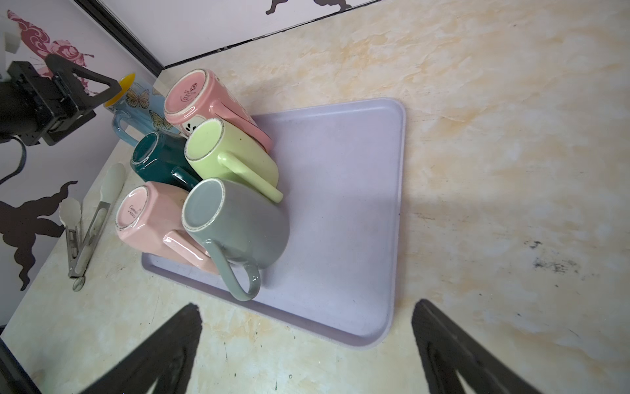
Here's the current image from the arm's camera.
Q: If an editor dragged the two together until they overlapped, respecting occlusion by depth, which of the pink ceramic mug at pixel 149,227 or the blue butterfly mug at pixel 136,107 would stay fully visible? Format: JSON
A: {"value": "the pink ceramic mug"}
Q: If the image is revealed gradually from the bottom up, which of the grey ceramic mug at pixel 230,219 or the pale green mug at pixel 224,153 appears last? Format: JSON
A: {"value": "the pale green mug"}
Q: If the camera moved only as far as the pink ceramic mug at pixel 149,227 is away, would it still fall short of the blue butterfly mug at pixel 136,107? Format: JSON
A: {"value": "yes"}
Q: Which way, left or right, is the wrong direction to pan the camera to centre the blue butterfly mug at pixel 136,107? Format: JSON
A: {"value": "right"}
